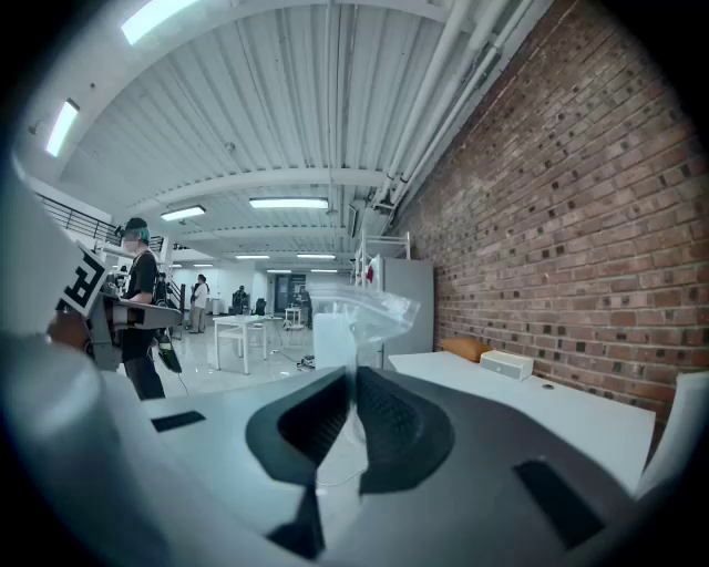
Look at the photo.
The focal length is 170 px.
Tell me the distance between the camera and pixel (287, 303).
A. 239 cm
B. 849 cm
C. 450 cm
D. 1600 cm
C
Along the camera's depth axis, how much farther is pixel (260, 374) than pixel (390, 174)?
A. 38 cm
B. 19 cm
A
Range to pixel (334, 234)?
A. 394 cm
B. 101 cm
C. 250 cm
D. 159 cm
A
